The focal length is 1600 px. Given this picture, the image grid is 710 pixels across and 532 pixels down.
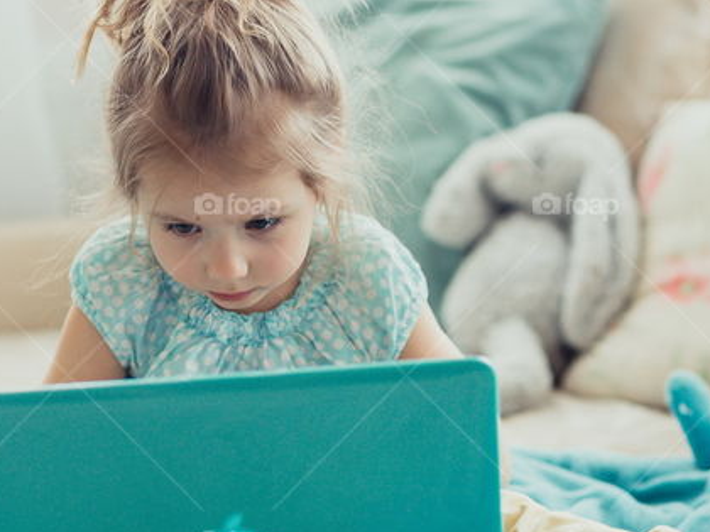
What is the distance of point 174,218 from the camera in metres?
1.29

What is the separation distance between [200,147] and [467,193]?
2.82 feet

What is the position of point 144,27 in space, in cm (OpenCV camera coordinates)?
(-17, -20, 130)

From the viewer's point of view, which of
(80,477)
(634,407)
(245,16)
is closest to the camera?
(80,477)

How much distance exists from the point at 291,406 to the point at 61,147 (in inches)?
65.0

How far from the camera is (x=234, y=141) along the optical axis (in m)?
1.27

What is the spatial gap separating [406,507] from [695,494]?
627 millimetres

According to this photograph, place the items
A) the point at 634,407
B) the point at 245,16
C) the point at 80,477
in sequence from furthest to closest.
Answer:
the point at 634,407 → the point at 245,16 → the point at 80,477

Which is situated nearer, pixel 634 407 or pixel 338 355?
pixel 338 355

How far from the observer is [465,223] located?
6.86ft

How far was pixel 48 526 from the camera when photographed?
99 centimetres

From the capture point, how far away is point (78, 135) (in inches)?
100.0

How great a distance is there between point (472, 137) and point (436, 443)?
1.23 metres

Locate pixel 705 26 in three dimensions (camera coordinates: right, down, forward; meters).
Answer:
(0.49, -0.34, 2.30)

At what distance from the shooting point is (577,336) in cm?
204

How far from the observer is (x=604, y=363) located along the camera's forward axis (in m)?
2.00

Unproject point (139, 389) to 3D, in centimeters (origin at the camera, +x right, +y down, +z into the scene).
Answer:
(-13, 7, 96)

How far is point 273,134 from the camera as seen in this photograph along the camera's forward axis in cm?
128

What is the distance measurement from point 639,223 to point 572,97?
0.86 feet

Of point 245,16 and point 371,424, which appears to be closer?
point 371,424

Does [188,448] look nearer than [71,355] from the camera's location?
Yes

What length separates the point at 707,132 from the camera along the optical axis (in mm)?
2100

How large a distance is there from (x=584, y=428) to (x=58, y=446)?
1.01 metres
